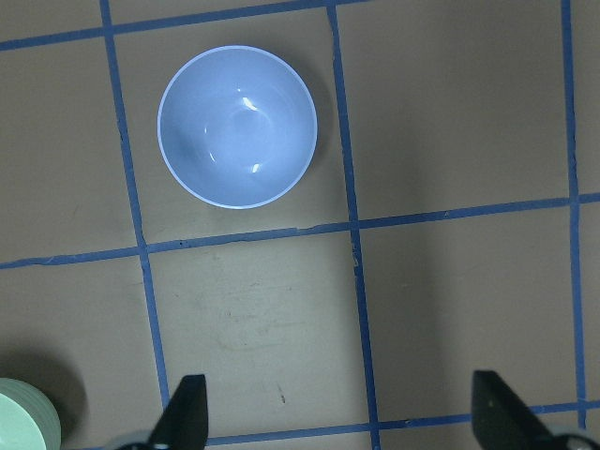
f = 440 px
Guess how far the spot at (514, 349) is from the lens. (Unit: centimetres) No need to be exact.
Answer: roughly 51 cm
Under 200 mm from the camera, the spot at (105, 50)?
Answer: no
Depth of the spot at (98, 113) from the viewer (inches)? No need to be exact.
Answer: roughly 19 in
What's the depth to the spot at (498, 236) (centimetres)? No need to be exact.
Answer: roughly 49 cm
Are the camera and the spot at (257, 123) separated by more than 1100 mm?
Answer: no
